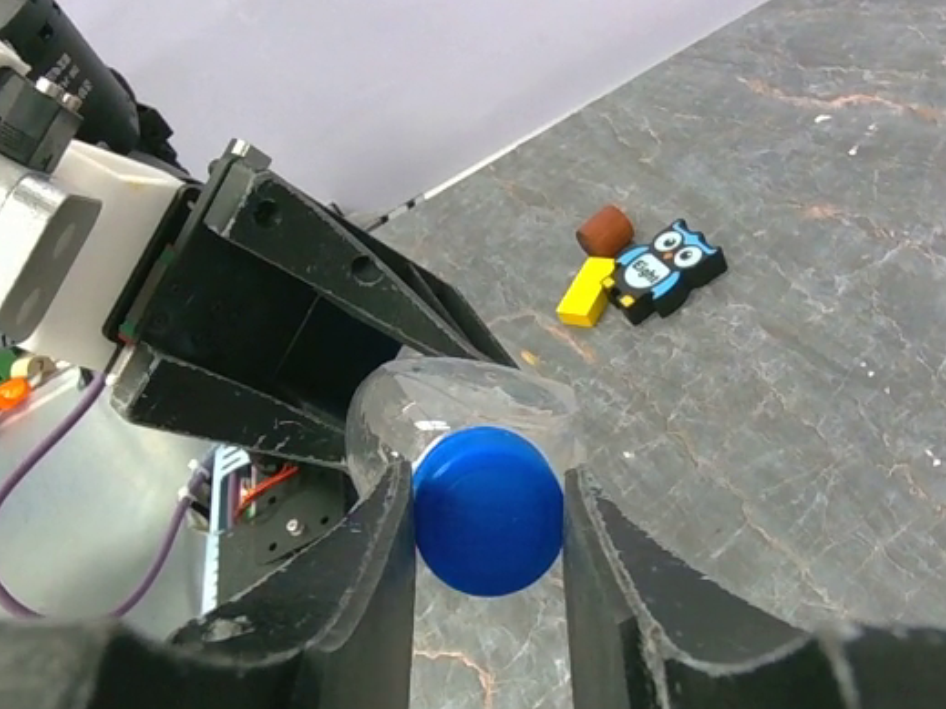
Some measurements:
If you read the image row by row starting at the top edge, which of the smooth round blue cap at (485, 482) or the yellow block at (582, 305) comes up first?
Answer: the yellow block
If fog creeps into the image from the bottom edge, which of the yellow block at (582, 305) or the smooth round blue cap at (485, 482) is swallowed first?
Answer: the smooth round blue cap
